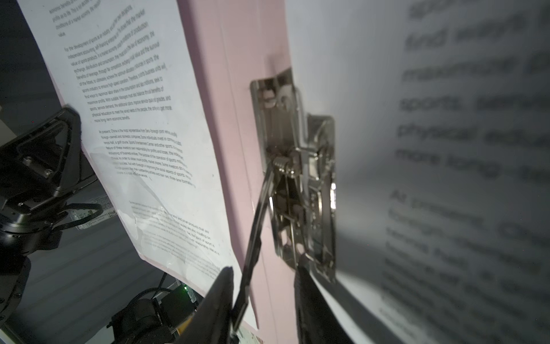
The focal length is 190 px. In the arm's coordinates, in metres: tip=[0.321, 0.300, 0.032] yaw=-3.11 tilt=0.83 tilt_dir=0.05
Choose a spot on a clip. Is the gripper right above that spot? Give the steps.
Clip: pixel (298, 167)
Spot straight below the gripper: (263, 277)
Error right in the picture: about 0.005 m
Error up in the picture: about 0.054 m
Picture right, in the arm's axes = (cos(yaw), sin(yaw)) = (cos(-3.11), sin(-3.11)) = (-1.000, -0.032)
Picture up, in the arm's axes = (-sin(yaw), cos(yaw)) = (0.032, -1.000)
Move = error right * picture right + error up * picture up = 0.005 * (-1.000, -0.032) + 0.054 * (0.032, -1.000) = (-0.003, -0.054) m
Goal = tip + move = (0.321, 0.300) + (-0.003, -0.054) = (0.318, 0.246) m
Distance to move = sqrt((-0.003)^2 + (-0.054)^2) = 0.054 m
Lined up (within 0.02 m)? 0.054 >= 0.02, so no
